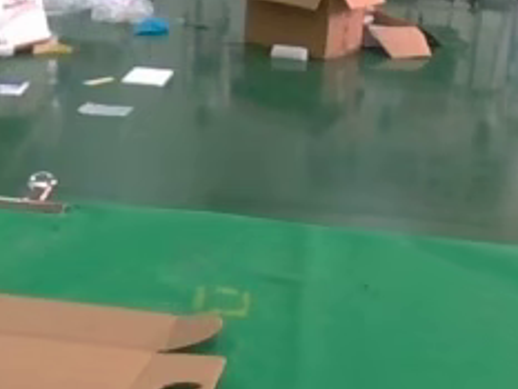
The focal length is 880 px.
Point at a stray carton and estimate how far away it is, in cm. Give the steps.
Location: (310, 12)
Edges: (248, 7), (363, 17)
Size in the image = √((363 − 248)² + (17 − 7)²) = 115 px
Actual size ≈ 55.4 cm
Depth = focal length × actual size ÷ size in the image = 880 × 55.4 ÷ 115 = 423.9 cm
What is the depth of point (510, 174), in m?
3.087
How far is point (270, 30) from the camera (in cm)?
419.4
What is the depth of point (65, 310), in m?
0.598
